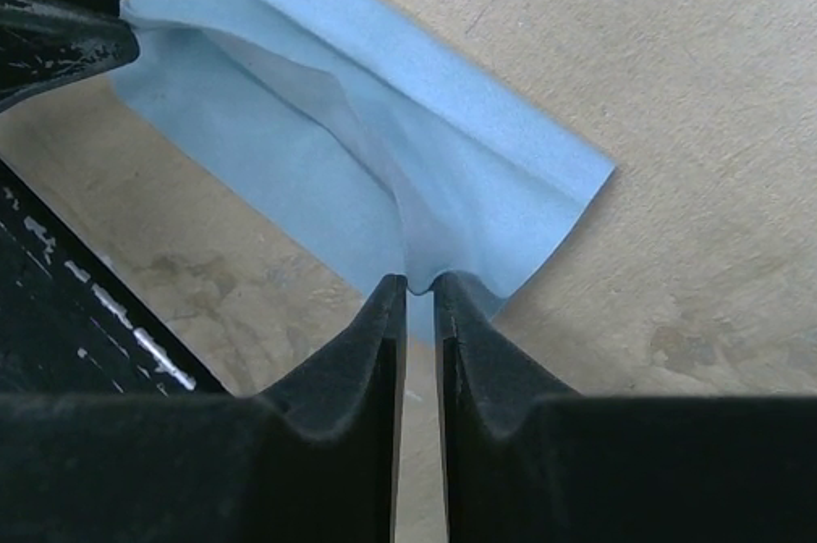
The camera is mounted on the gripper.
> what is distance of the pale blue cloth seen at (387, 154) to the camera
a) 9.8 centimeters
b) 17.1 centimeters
b
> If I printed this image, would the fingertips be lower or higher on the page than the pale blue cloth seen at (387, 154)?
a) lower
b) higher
a
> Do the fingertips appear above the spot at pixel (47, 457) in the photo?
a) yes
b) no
a
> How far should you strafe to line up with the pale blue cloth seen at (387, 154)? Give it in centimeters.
left 0.9 centimeters
